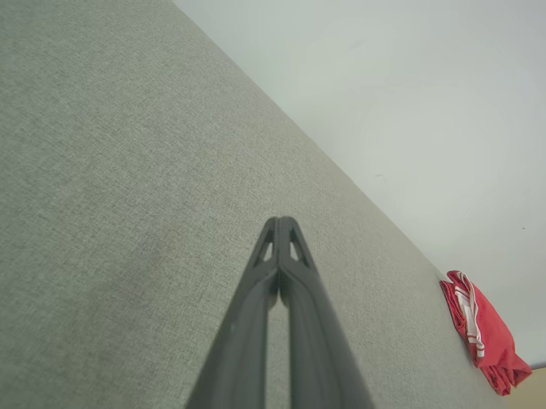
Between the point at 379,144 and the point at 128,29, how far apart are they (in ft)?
1.67

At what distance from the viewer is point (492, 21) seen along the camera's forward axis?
0.42 metres

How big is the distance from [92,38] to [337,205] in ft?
0.96

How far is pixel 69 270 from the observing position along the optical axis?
0.433ft

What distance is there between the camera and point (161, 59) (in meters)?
0.25

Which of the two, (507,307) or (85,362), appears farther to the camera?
(507,307)

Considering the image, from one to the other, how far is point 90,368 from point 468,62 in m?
0.64

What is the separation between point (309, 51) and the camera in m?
0.50

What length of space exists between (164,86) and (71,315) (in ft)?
0.61

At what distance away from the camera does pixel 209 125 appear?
0.805ft

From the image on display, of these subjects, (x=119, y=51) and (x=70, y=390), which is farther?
(x=119, y=51)

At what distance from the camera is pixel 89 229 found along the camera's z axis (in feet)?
0.47

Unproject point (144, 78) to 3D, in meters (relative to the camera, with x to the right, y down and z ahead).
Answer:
(-0.105, -0.103, 0.220)

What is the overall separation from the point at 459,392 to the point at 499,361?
0.554 ft

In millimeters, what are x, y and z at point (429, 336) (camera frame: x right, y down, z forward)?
(204, 172, 357)

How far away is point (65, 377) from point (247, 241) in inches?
4.97

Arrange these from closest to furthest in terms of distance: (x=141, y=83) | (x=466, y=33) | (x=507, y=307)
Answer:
(x=141, y=83) < (x=466, y=33) < (x=507, y=307)

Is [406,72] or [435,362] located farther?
[406,72]

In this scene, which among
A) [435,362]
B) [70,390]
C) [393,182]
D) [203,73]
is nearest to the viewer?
[70,390]

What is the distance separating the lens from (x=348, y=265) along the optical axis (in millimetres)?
290

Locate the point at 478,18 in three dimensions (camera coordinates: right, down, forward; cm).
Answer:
(33.7, -30.6, 42.4)

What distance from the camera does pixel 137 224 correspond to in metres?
0.16

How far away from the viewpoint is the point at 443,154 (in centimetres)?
59.0
